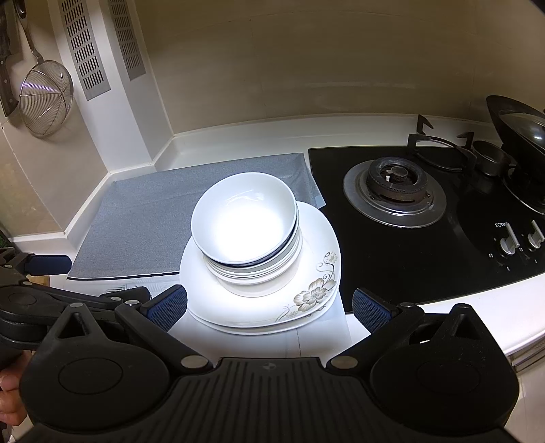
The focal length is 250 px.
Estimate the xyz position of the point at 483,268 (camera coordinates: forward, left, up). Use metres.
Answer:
(0.288, -0.331, -0.061)

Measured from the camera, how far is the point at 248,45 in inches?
19.00

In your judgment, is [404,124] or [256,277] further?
[404,124]

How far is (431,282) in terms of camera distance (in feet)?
0.970

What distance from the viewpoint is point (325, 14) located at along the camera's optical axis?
414mm

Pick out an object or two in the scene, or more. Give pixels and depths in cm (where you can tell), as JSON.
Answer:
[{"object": "black gas hob", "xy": [425, 218], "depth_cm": 37.3}, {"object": "wire strainer", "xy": [46, 97]}, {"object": "lidded wok", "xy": [524, 143]}]

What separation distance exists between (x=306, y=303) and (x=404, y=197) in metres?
0.253

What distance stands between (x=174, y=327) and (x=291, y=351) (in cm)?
15.7

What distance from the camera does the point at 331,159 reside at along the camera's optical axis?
537 mm

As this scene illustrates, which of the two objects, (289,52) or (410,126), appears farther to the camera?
(410,126)

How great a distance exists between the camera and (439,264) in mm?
311

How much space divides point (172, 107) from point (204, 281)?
1.671 feet

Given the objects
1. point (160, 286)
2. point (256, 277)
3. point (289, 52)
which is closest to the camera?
point (256, 277)

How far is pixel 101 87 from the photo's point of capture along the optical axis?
408 mm

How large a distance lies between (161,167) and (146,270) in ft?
1.008

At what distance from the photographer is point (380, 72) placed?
50.4 cm

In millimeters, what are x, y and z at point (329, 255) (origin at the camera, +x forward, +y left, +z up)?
(320, -76, -34)

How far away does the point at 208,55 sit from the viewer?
49.8 cm
